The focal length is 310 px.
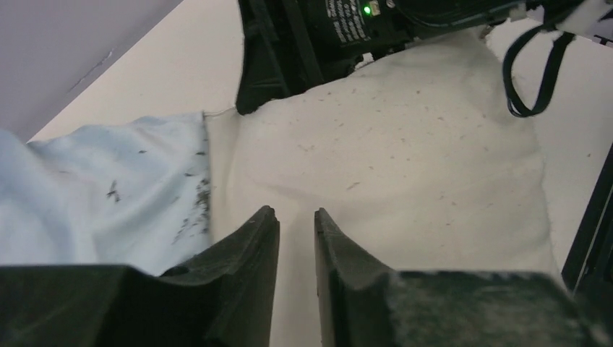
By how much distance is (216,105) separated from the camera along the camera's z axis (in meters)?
0.472

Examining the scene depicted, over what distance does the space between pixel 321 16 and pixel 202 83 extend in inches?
13.94

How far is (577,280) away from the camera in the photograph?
334 mm

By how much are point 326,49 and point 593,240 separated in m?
0.380

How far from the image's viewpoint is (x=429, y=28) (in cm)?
17.1

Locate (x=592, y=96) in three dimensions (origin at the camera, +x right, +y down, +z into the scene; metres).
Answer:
(0.398, -0.112, 0.427)

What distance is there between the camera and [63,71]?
476mm

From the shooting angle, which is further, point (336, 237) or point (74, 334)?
point (336, 237)

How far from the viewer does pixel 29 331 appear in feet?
0.098

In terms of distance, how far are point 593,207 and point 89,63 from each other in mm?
739

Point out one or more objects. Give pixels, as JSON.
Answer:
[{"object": "speckled pillow", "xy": [405, 144]}, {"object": "pillowcase", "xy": [94, 196]}]

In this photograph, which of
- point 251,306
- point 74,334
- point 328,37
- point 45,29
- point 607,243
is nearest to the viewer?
point 74,334

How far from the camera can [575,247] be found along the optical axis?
0.350m

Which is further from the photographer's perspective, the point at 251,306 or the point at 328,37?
the point at 328,37

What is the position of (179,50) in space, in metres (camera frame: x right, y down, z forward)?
(-0.210, -0.213, 0.522)

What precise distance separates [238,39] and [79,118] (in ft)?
0.924

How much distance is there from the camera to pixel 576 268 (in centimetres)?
34.1

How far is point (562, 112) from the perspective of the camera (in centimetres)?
42.2
